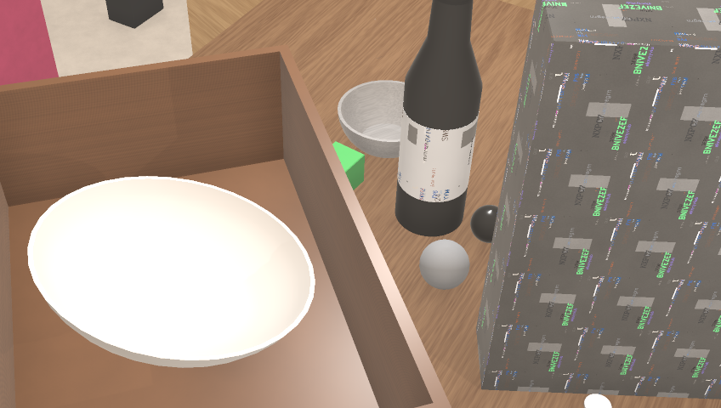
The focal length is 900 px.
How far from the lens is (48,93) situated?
70.9cm

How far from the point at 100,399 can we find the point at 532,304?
307 mm

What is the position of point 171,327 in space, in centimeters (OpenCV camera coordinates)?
(-12.2, 8.0, 57.6)

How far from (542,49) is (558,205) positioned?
0.10m

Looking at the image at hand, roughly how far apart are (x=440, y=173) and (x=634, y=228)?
209 millimetres

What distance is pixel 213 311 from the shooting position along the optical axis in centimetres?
59.9

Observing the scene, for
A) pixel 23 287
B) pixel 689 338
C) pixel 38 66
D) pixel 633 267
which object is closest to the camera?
pixel 633 267

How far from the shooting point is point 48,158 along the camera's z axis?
0.75 meters

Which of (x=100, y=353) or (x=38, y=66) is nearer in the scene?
(x=100, y=353)

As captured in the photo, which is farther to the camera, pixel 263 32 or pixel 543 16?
pixel 263 32

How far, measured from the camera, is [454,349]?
67.5cm

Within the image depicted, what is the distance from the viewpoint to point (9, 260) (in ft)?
2.37

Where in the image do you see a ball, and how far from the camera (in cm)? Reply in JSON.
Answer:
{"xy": [484, 223], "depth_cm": 73.8}

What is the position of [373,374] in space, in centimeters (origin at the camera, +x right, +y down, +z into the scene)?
(0.9, 11.9, 62.8)

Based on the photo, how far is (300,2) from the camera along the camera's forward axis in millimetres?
1039

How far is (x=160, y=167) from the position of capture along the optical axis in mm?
791

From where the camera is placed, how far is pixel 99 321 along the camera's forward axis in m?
0.56

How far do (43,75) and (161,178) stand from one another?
1.58 m
